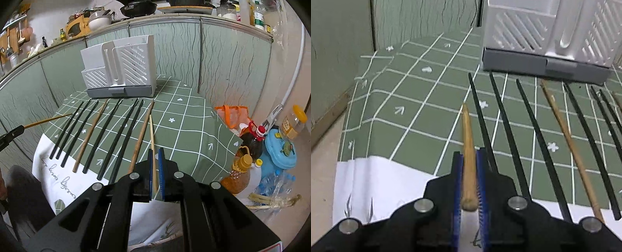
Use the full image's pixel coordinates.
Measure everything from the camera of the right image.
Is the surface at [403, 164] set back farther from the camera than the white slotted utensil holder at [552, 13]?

Nope.

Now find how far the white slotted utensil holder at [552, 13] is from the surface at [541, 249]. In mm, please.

339 mm.

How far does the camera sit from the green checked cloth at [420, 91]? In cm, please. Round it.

32 cm.

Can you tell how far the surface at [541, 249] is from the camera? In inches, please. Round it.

2 in.

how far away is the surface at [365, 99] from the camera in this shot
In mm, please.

322 mm.

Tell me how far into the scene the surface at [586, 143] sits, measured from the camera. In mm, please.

279 mm.

